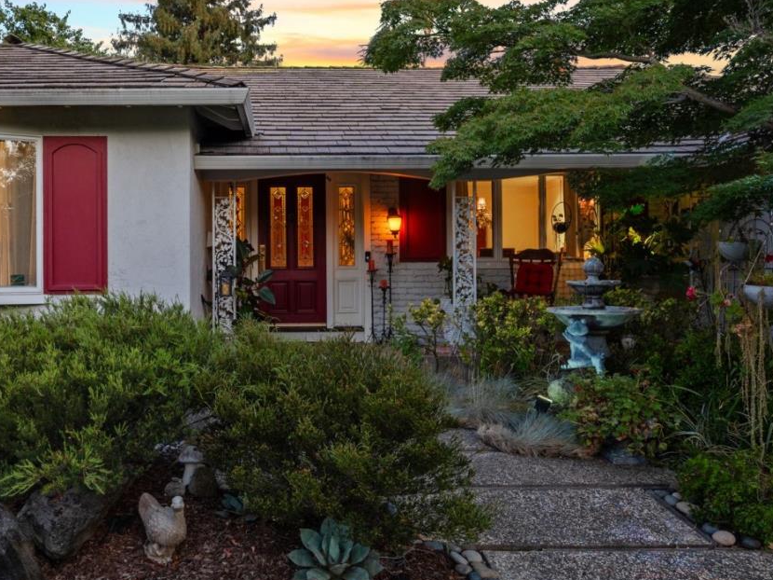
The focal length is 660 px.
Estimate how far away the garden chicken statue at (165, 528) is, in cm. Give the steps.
Edge pixels: (153, 496), (161, 564)
Physical size ~ 29.5 cm
Size in the image = sqrt((161 - 153)**2 + (564 - 496)**2) = 68 px
Depth = focal length * physical size / size in the image = 660 * 29.5 / 68 = 286.3 cm
